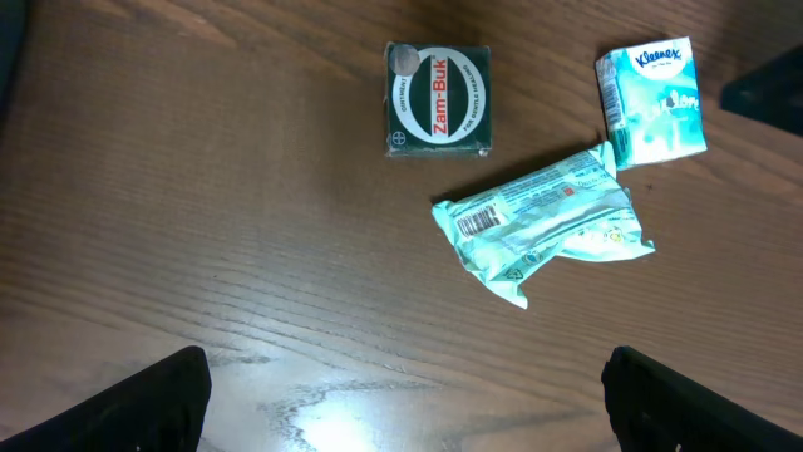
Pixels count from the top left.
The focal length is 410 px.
- In the wrist view, how should the gripper be shifted to sit in line with the teal packet located at (x=645, y=73)?
- 15.2 cm right, 4.7 cm up
- Are my finger tips less than 9.2 cm off from the barcode located at (x=481, y=220)? Yes or no?
- No
- How far is the green packet located at (x=558, y=212) beyond where the jaws currently end, along the gripper axis?
- 14.9 cm
- My hand camera: how far up or down to the green Zam-Buk box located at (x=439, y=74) from my aim?
- 4.7 cm up
- Checking alignment with the green packet located at (x=558, y=212): does the arm go left or right?
- Right
